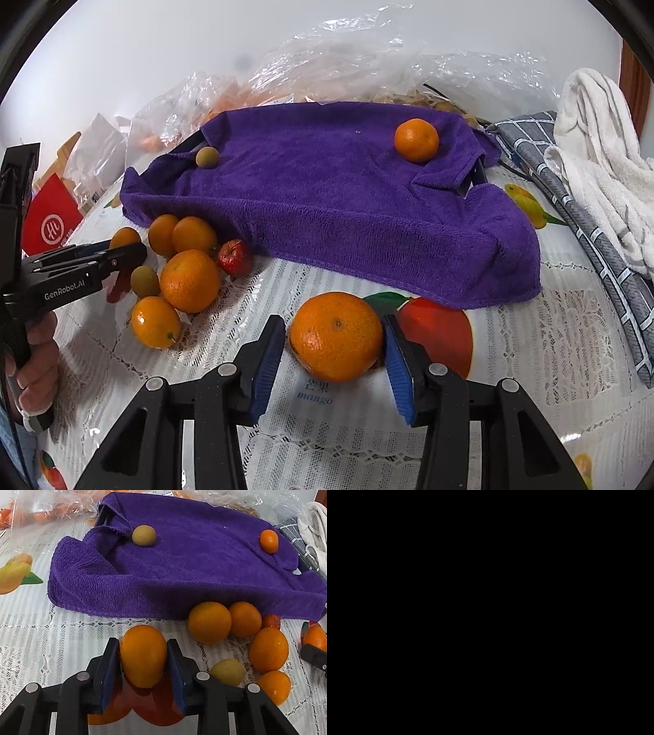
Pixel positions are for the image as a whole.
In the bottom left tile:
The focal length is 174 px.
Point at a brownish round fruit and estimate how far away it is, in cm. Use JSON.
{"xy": [143, 535], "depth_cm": 18.5}
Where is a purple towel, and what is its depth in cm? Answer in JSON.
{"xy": [202, 573], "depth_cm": 18.0}
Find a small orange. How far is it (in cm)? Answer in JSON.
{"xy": [268, 541], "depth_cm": 22.2}
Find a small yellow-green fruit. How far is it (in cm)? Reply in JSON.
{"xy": [227, 671], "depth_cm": 10.1}
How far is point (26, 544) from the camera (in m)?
0.196
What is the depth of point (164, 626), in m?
0.141
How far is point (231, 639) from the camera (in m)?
0.136
